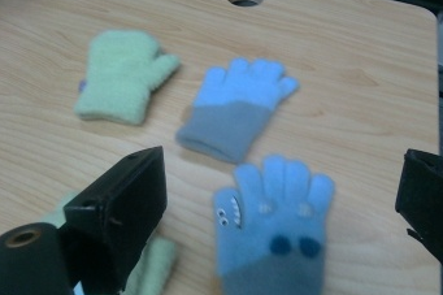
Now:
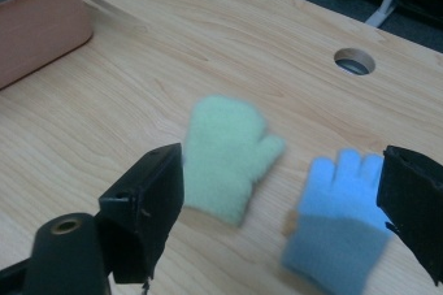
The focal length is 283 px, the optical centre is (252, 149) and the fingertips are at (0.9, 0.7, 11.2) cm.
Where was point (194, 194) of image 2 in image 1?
[95, 102]
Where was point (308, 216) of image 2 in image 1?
[202, 107]
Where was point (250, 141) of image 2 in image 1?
[145, 58]
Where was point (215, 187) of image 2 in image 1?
[114, 95]
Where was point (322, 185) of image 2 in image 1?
[214, 85]
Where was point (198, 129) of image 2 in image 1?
[97, 56]
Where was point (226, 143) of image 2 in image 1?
[123, 63]
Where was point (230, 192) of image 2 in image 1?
[128, 97]
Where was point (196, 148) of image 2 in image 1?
[97, 71]
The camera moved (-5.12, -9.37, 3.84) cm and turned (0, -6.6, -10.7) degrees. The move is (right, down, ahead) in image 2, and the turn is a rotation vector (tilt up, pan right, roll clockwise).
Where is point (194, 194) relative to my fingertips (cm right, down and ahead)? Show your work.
In image 1: (95, 102)
Lens distortion: small
Corrected for the turn = (95, 102) rotated by (0, 6.6, 10.7) degrees = (146, 81)
Parallax in y = 81 − 194 = -113 px
Pixels from centre = 81 − 149 = -68 px
Depth = (focal length × move down − pixels from centre × move ahead) / parallax = (283 × (-9.37) − (-68) × 3.84) / (-113) = (-2651.71 − (-261.12)) / (-113) = -2390.59 / (-113) = 21.2 cm
Right of the camera = (x − centre x) × depth / focal length = (194 − 252) × 21.2 / 283 = -4.3 cm
Down from the camera = (y − centre y) × depth / focal length = (194 − 149) × 21.2 / 283 = 3.4 cm
Offset = (right, down, depth) − fingertips = (-4.3, 3.4, 21.2) − (0.9, 0.7, 11.2) = (-5.2, 2.7, 10.0) cm
Would the fingertips close on that exact spot? no
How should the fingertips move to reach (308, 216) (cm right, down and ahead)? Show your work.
In image 1: (202, 107)
Lens distortion: small
Corrected for the turn = (202, 107) rotated by (0, 6.6, 10.7) degrees = (243, 102)
Parallax in y = 102 − 216 = -114 px
Pixels from centre = 102 − 149 = -47 px
Depth = (focal length × move down − pixels from centre × move ahead) / parallax = (283 × (-9.37) − (-47) × 3.84) / (-114) = (-2651.71 − (-180.48)) / (-114) = -2471.23 / (-114) = 21.7 cm
Right of the camera = (x − centre x) × depth / focal length = (308 − 252) × 21.7 / 283 = 4.3 cm
Down from the camera = (y − centre y) × depth / focal length = (216 − 149) × 21.7 / 283 = 5.1 cm
Offset = (right, down, depth) − fingertips = (4.3, 5.1, 21.7) − (0.9, 0.7, 11.2) = (3.4, 4.4, 10.5) cm
Would the fingertips close on that exact spot? no
